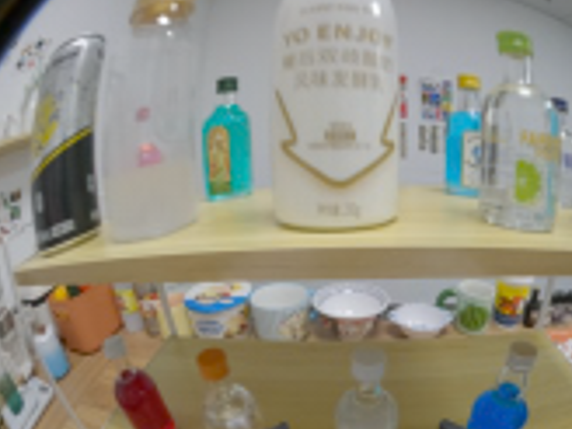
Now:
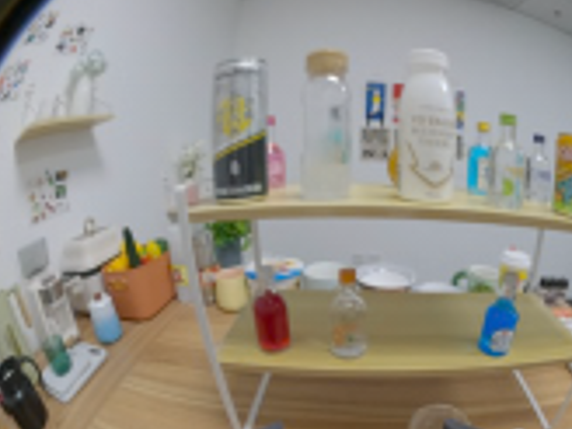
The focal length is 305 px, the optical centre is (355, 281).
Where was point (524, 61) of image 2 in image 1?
hidden
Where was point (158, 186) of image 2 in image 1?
hidden
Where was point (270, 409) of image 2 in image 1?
out of view
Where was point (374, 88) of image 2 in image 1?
hidden
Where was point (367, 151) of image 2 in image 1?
hidden
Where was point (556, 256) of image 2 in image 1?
hidden
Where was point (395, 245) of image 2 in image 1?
hidden
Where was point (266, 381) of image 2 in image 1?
out of view
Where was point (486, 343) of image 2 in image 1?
out of view
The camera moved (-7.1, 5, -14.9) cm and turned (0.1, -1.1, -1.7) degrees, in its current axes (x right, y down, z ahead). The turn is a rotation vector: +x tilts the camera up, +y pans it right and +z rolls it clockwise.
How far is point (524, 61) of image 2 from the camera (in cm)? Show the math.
Match in image 1: hidden, so can't triangulate
Estimated depth ≈ 154.5 cm
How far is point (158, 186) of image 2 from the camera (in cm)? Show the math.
Match in image 1: hidden, so can't triangulate
Estimated depth ≈ 115.8 cm
